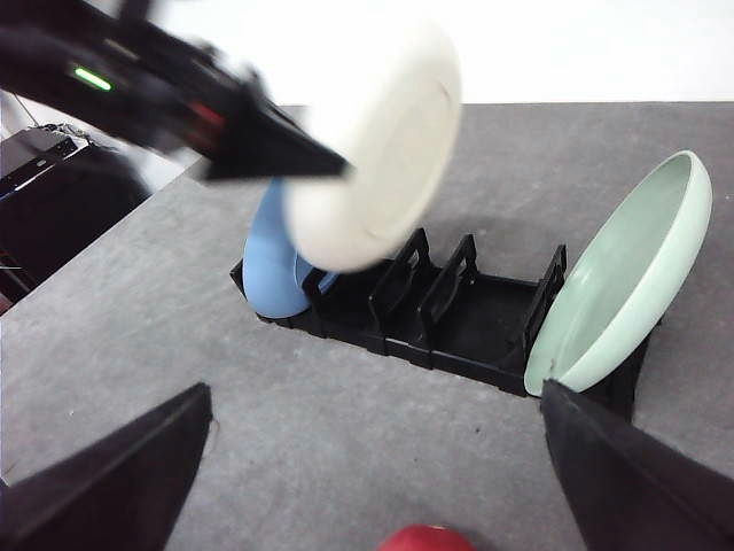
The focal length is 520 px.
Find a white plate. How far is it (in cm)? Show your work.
Position in the image: (388, 114)
Edges: (323, 269), (424, 21)
Size in pixels = sqrt((424 - 323)**2 + (269 - 21)**2) = 268 px
Real size ~ 17.4 cm
Depth = focal length * real size / size in pixels = 520 * 17.4 / 268 = 33.8 cm
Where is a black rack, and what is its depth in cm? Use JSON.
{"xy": [460, 320], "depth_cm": 50.6}
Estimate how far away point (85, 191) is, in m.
1.630
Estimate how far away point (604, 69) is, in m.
0.694
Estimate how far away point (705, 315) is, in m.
0.435
